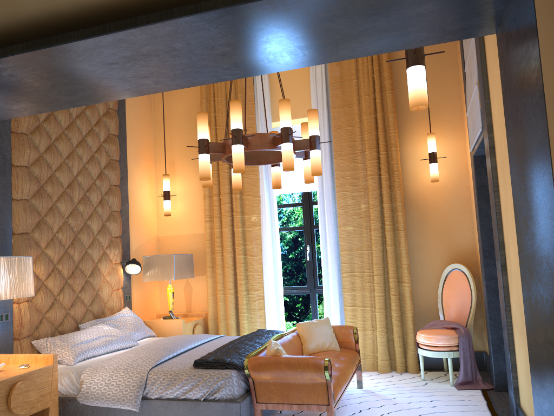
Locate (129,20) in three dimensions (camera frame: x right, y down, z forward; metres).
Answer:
(-0.50, -0.67, 1.63)

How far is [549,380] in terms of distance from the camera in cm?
145

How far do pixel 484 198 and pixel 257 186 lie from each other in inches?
101

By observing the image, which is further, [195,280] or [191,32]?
[195,280]

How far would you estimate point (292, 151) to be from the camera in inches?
140

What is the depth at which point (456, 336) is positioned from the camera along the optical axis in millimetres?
4586

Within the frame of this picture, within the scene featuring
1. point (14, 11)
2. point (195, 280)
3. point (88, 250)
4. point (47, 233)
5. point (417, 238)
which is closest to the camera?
point (14, 11)

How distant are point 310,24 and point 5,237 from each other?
341 cm

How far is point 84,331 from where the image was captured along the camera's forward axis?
14.5 feet

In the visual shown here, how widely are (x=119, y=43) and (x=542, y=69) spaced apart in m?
1.37

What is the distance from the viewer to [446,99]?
5404mm

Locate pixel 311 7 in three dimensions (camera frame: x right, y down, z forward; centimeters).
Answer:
(11, -69, 156)

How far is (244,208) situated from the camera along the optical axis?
5857mm

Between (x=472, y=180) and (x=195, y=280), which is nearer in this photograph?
(x=472, y=180)

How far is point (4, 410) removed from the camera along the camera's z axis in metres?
3.08

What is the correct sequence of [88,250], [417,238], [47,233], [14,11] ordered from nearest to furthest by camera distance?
1. [14,11]
2. [47,233]
3. [88,250]
4. [417,238]

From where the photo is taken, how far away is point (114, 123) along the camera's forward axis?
17.9ft

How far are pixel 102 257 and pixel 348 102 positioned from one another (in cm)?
325

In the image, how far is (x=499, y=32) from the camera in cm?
177

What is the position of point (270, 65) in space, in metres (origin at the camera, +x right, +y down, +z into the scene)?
(-0.03, -0.64, 2.01)

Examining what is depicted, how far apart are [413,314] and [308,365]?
8.02ft

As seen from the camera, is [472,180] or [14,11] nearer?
[14,11]

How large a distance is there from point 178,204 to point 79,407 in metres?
3.10
